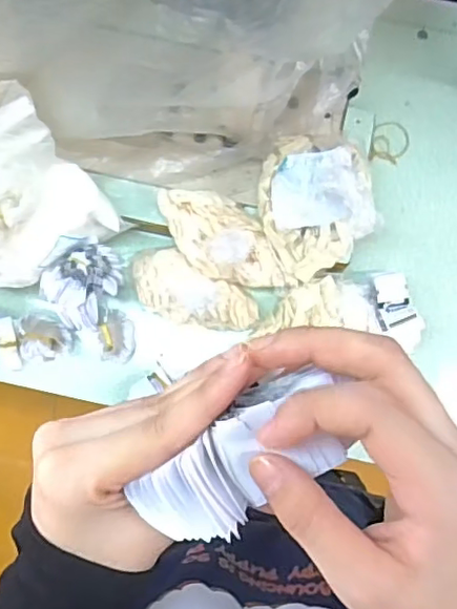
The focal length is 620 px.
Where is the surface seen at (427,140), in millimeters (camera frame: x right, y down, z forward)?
(223, -185, 723)

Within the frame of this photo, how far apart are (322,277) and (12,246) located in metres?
0.320

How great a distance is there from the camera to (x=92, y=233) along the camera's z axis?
64.0 centimetres

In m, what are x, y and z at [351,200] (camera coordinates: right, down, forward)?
(0.119, -0.102, 0.619)

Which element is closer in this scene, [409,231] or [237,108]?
[237,108]

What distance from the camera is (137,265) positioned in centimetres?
65.8

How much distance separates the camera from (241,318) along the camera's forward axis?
2.183 feet

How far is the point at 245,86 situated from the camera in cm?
58.2

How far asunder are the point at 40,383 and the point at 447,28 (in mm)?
608

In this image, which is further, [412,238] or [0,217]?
[412,238]

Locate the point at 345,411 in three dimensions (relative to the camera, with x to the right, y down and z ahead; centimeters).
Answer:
(3.7, 3.4, 19.8)

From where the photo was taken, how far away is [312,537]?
21.1cm

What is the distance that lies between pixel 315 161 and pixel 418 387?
424 mm

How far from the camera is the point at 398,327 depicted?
662mm

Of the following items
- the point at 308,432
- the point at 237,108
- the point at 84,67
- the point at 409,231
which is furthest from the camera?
the point at 409,231

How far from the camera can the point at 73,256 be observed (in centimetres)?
62.4

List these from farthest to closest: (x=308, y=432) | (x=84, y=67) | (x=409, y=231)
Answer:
(x=409, y=231) → (x=84, y=67) → (x=308, y=432)

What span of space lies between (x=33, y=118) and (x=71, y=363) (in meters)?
0.265

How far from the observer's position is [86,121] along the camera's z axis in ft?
1.863

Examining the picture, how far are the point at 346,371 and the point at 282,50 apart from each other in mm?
390

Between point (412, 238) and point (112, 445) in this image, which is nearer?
point (112, 445)

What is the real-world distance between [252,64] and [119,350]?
0.311 meters

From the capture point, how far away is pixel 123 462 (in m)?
0.223
